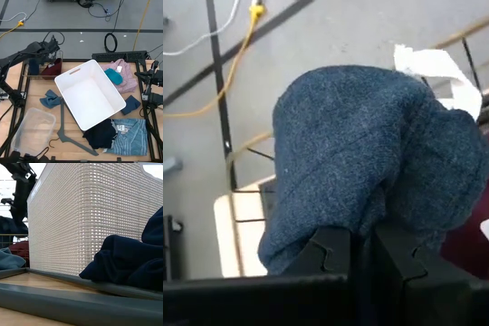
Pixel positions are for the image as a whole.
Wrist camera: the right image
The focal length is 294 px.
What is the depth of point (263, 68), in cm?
170.9
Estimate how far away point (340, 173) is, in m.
0.089
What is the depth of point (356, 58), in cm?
138.7
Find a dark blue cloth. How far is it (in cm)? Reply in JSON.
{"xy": [344, 213], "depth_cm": 8.6}
